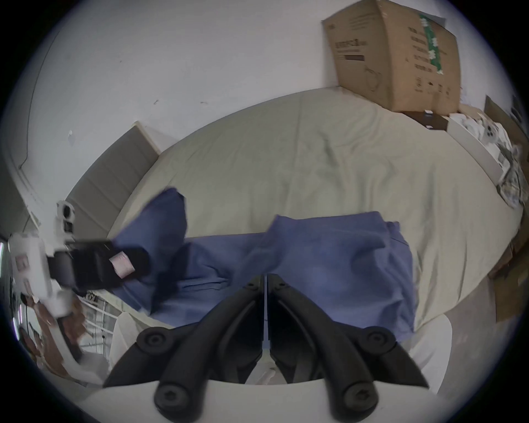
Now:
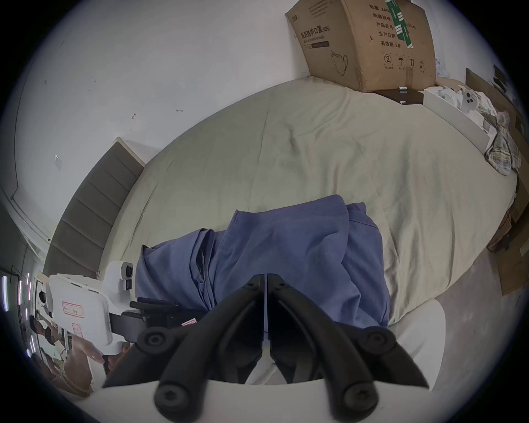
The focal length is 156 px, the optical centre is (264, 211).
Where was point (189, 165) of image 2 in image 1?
[214, 160]
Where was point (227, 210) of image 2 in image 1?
[261, 211]
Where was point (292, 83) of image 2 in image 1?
[321, 91]
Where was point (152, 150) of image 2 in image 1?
[170, 139]
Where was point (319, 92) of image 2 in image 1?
[350, 105]
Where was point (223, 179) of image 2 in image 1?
[255, 179]
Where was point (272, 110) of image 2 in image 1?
[304, 116]
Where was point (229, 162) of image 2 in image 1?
[261, 162]
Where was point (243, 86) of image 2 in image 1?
[272, 87]
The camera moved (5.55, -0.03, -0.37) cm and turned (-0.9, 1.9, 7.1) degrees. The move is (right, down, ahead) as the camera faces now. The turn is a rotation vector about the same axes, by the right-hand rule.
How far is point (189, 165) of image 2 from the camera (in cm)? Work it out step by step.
Same point in image 1: (214, 160)
Lens distortion: too large to triangulate
Depth by eye ≈ 50.8 cm
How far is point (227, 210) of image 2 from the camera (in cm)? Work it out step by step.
Same point in image 1: (261, 211)
Lens distortion: small
Corrected for the turn = (261, 211) rotated by (0.9, -1.9, -7.1) degrees = (256, 209)
Parallax in x = 256 - 227 = 29 px
Pixels from centre = 256 - 264 = -8 px
Depth = (focal length × move right - pixels from centre × move ahead) / parallax = (156 × 5.55 - (-8) × (-0.37)) / 29 = (865.8 - 2.96) / 29 = 862.84 / 29 = 29.8 cm
